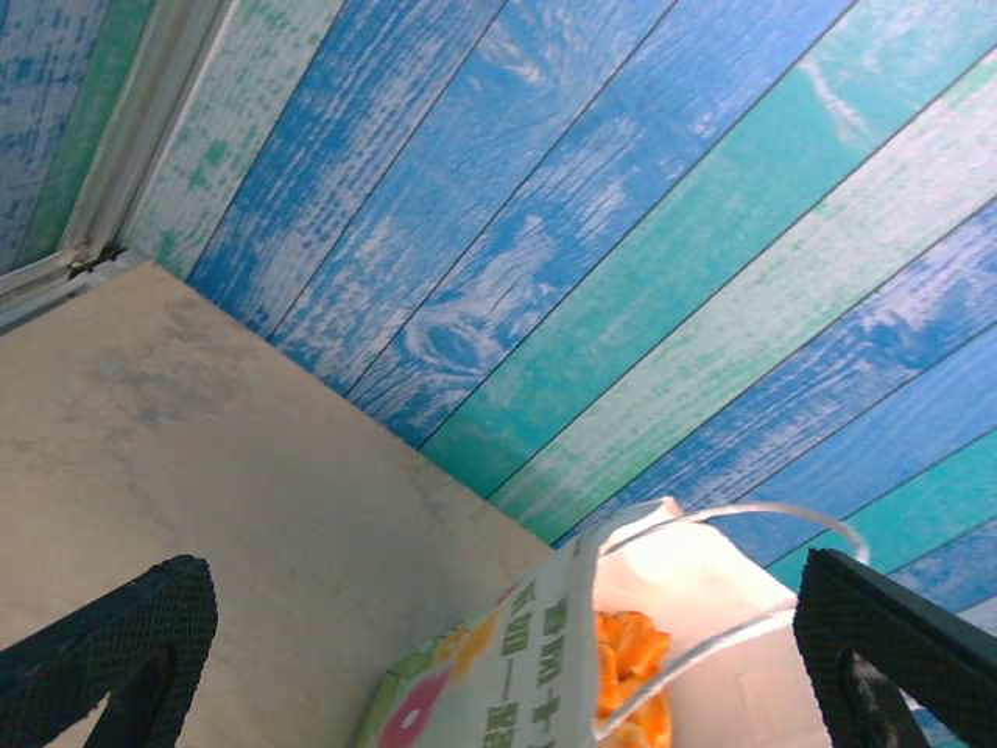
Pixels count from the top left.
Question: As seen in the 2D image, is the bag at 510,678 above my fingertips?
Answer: no

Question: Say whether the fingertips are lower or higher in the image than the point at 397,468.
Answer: lower

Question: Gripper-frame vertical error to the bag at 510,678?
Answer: down: 172 millimetres

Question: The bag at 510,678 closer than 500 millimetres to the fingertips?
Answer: yes

